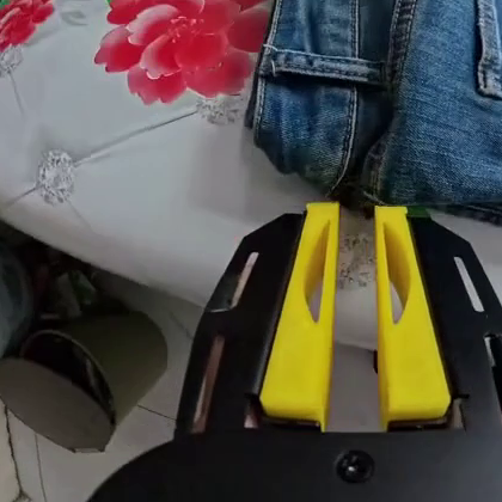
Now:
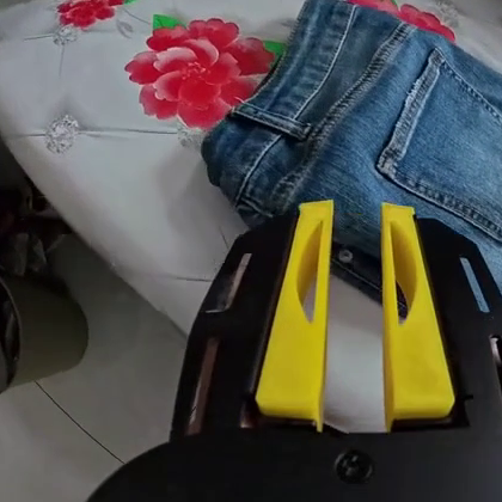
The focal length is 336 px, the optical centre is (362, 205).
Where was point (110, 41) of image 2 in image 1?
[63, 39]
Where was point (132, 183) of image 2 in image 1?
[169, 197]
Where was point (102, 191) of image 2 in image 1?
[137, 223]
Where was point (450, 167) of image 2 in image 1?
out of view
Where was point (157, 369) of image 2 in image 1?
hidden
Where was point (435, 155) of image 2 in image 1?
out of view
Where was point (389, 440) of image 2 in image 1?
on the gripper
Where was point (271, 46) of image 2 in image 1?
out of view
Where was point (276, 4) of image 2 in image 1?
out of view
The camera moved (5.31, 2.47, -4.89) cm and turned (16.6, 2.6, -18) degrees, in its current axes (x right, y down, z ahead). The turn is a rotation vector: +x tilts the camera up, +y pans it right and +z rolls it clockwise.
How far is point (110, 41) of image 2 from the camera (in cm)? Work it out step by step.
In image 1: (63, 39)
Lens distortion: too large to triangulate
Depth by eye ≈ 24.0 cm
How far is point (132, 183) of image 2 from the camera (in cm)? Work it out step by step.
In image 1: (169, 197)
Lens distortion: too large to triangulate
Depth by eye ≈ 21.2 cm
